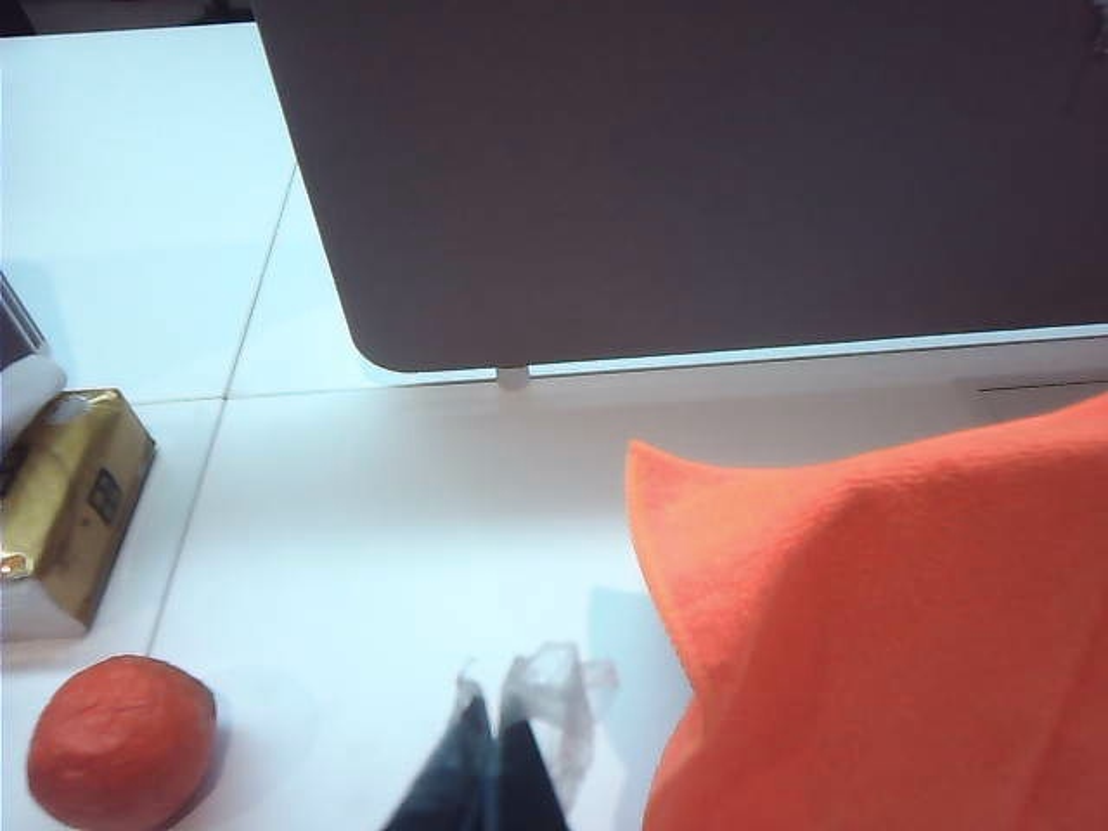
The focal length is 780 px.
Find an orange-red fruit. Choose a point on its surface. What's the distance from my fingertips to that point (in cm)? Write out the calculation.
Where the fingertips would meet: pixel (492, 732), depth ≈ 9.5 cm
Orange-red fruit: pixel (125, 734), depth ≈ 32.3 cm
Forward = object depth − fingertip depth = 32.3 − 9.5 = 22.8 cm
Right of the fingertips ≈ -17.2 cm
Down from the fingertips ≈ 9.2 cm
Straight-line distance = √(forward² + right² + down²) = √(22.8² + (-17.2)² + 9.2²) = 30.0 cm
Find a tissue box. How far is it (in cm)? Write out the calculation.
Location: (75, 471)
Edges: (77, 392), (77, 634)
Span in pixels = 634 − 392 = 242 px
True span ≈ 14.4 cm
Distance from the camera = focal length × true span / span in pixels = 780 × 14.4 / 242 = 46.4 cm
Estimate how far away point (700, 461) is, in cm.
51.0
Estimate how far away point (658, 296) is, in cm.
49.8
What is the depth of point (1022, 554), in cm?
21.4
